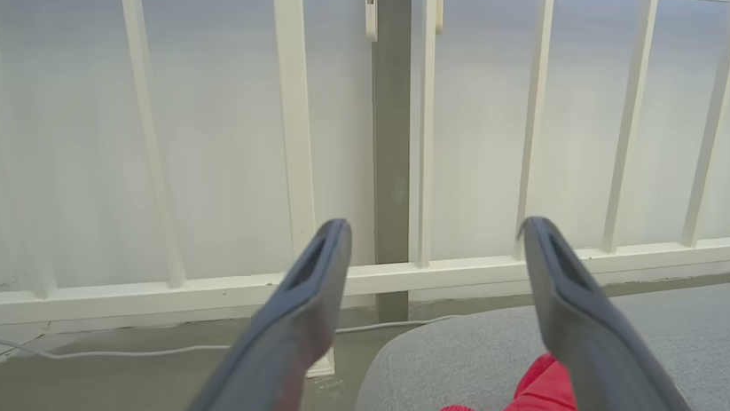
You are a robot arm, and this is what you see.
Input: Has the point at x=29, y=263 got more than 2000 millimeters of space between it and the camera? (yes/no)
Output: no
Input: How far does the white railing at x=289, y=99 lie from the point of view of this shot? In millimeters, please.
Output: 651 millimeters
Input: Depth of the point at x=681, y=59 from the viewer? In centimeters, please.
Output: 91.5 centimeters
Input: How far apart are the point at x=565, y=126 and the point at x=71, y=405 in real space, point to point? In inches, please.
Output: 42.6 inches
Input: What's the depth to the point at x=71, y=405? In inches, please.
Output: 29.7 inches
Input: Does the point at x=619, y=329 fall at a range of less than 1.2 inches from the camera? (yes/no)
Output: no
